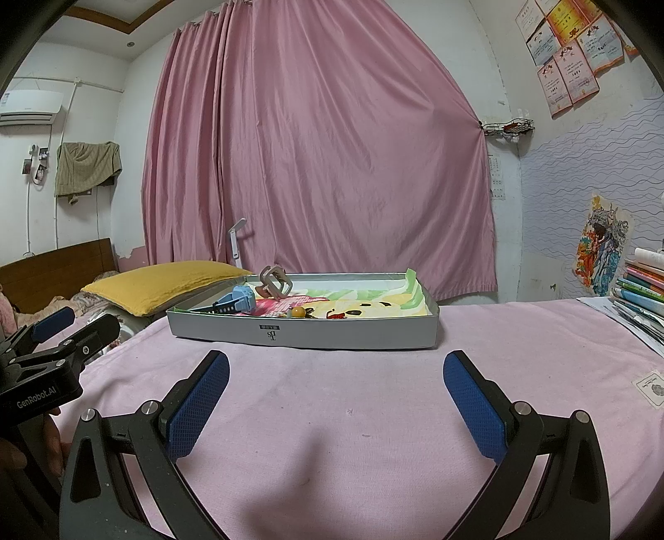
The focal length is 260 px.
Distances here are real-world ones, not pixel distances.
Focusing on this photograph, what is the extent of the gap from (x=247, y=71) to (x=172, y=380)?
189.6 centimetres

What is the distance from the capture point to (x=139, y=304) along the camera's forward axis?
50.2 cm

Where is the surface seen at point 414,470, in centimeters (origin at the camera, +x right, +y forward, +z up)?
(4.8, 11.5, -11.3)

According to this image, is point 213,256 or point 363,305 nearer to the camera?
point 363,305

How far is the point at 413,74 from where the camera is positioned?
1051 millimetres

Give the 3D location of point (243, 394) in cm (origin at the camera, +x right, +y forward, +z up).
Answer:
(-7.8, 19.5, -9.9)

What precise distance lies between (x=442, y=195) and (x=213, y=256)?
1.489 metres

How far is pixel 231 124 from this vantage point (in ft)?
4.453

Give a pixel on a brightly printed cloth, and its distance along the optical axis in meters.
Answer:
(386, 300), 0.414 meters

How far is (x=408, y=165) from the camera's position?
1.232m

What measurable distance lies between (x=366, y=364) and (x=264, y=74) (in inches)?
71.66

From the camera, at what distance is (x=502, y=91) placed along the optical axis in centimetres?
98.7

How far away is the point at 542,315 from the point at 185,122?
2145 mm

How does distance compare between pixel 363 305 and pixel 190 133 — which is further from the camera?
pixel 190 133

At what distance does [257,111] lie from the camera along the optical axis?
4.293ft

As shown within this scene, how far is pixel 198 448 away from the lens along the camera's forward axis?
13.0 centimetres

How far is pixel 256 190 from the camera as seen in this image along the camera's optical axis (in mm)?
1456

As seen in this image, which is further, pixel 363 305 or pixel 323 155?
pixel 323 155
